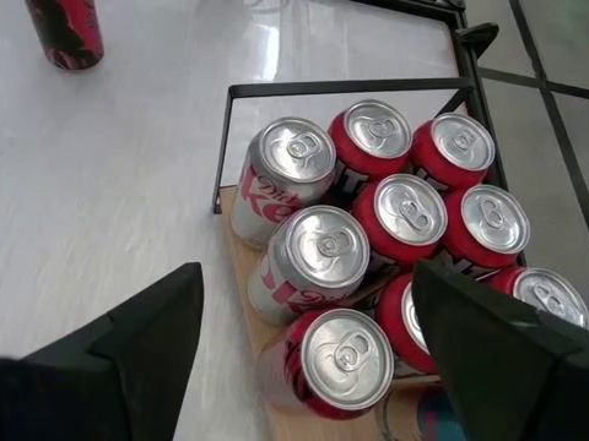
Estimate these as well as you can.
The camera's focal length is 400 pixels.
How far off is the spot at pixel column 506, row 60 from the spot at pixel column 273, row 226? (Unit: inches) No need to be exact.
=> Straight line: 89 inches.
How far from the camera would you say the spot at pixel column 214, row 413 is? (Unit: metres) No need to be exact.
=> It's 0.35 metres away.
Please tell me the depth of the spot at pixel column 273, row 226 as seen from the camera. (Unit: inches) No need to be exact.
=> Depth: 12 inches.
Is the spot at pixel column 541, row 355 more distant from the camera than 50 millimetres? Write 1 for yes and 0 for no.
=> 1
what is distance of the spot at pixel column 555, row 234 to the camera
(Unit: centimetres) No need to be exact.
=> Depth: 167 centimetres.
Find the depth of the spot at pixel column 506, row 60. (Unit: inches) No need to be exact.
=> That's 83 inches.
